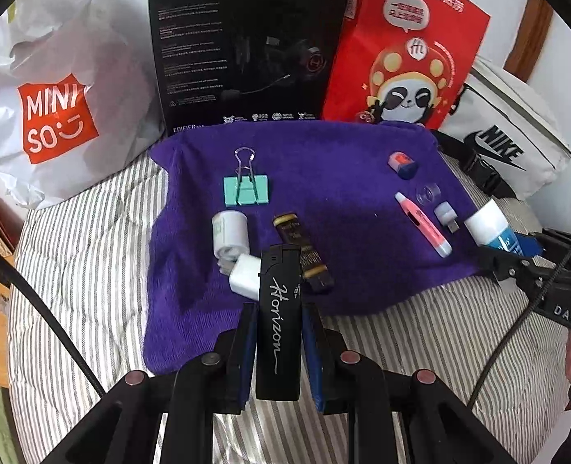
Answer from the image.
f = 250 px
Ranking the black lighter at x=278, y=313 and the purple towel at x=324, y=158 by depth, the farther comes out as the purple towel.
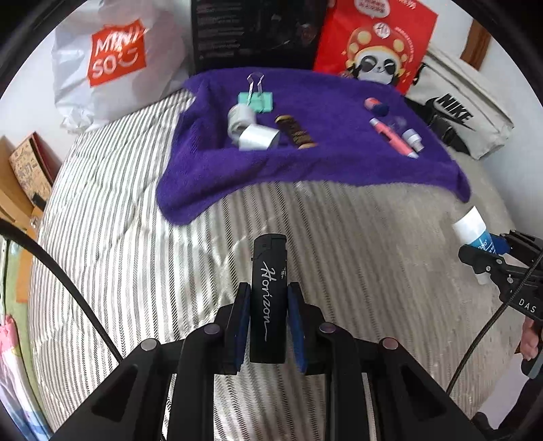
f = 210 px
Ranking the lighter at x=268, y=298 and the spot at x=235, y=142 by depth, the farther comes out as the spot at x=235, y=142.
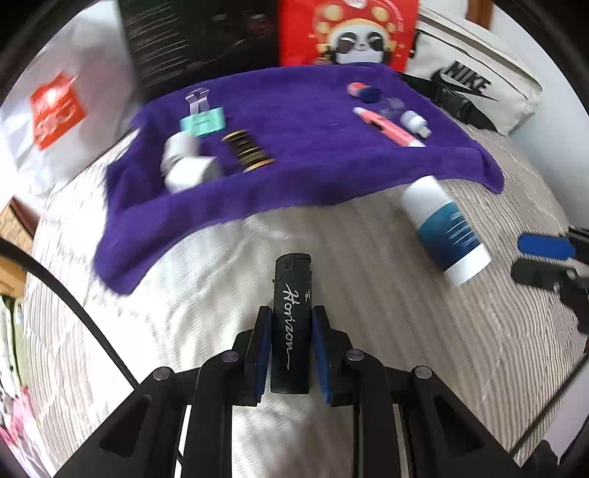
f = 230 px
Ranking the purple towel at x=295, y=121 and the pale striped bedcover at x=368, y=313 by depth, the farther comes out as the purple towel.
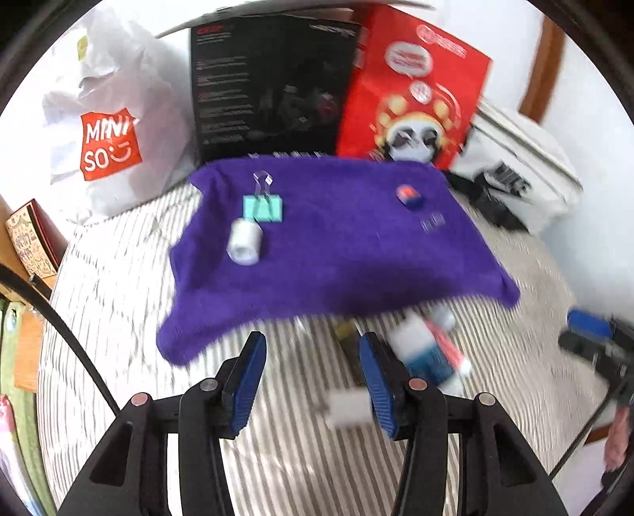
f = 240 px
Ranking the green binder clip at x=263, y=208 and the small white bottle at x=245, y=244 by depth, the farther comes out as the green binder clip.
